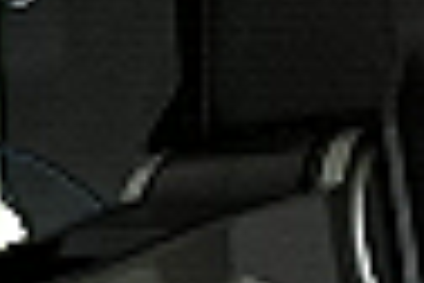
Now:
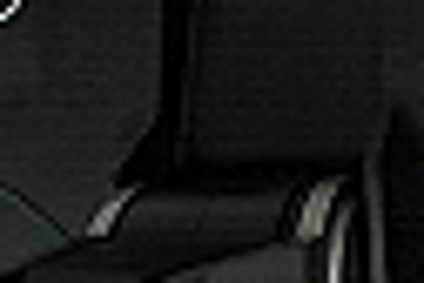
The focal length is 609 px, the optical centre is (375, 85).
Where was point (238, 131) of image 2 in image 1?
[259, 93]
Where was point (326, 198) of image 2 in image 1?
[346, 146]
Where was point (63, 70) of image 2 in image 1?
[86, 48]
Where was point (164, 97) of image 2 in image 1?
[184, 66]
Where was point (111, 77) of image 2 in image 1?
[131, 50]
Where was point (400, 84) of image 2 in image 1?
[412, 31]
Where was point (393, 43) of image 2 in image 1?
out of view
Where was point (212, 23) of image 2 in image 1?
out of view
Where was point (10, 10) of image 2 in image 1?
out of view
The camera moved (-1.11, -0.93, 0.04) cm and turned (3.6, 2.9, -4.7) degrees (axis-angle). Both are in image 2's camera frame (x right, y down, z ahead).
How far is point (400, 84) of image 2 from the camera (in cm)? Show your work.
In image 1: (412, 31)
Lens distortion: small
Without the rotation = (412, 31) rotated by (-3.6, -2.9, 4.7) degrees = (384, 71)
Parallax in x = 384 - 400 = -16 px
Pixels from centre = 384 - 375 = 9 px
Depth = (focal length × move right - pixels from centre × move ahead) / parallax = (609 × (-1.11) - 9 × 0.04) / (-16) = (-675.99 - 0.36) / (-16) = -676.35 / (-16) = 42.3 cm
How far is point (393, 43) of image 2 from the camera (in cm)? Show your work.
In image 1: out of view, so can't triangulate
Depth ≈ 43.1 cm
